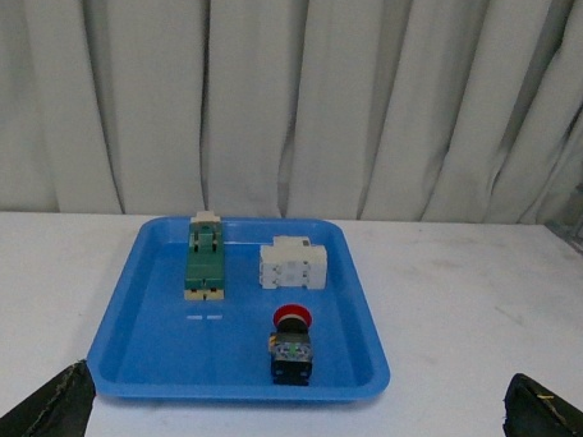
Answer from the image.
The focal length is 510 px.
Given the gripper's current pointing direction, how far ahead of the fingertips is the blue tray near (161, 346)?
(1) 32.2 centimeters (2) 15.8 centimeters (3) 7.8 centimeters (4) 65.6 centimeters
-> 1
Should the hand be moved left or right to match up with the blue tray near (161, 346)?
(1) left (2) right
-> 1
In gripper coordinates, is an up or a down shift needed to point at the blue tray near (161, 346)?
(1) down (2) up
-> 1
